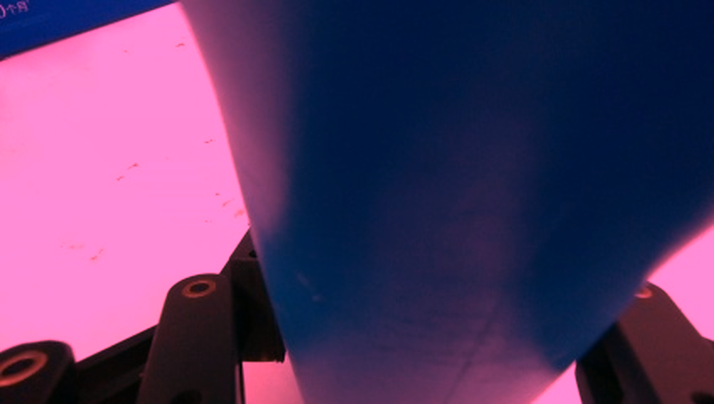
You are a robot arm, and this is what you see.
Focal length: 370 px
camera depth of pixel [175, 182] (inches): 8
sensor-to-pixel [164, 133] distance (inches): 9
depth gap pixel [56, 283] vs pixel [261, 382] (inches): 1
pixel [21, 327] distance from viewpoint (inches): 6
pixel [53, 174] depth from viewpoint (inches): 8
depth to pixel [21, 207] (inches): 8
